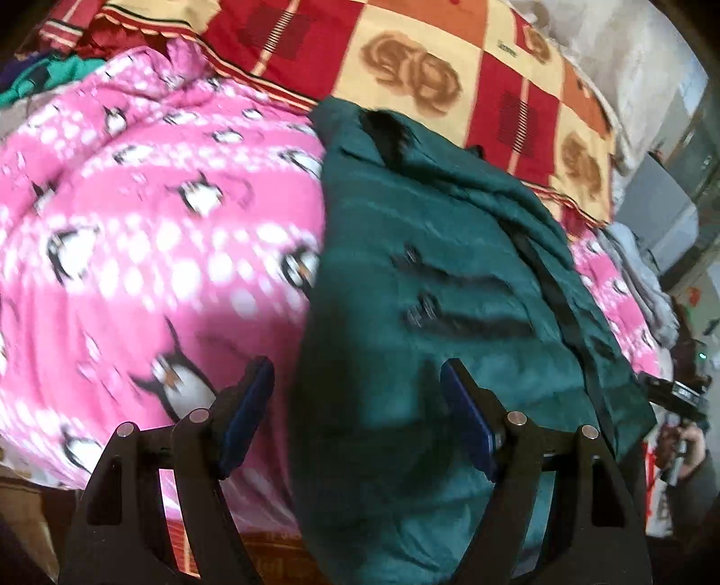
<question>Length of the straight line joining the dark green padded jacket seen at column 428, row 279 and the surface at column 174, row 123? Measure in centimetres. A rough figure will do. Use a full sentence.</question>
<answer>The estimated distance from the surface at column 174, row 123 to the dark green padded jacket seen at column 428, row 279 is 37 cm.</answer>
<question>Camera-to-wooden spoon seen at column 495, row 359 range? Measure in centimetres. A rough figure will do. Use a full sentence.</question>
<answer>I don't see the wooden spoon anywhere in the frame.</answer>
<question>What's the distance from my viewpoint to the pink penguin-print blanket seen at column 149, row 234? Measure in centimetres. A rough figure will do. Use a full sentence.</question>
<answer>The distance from the camera to the pink penguin-print blanket seen at column 149, row 234 is 14 cm.</answer>
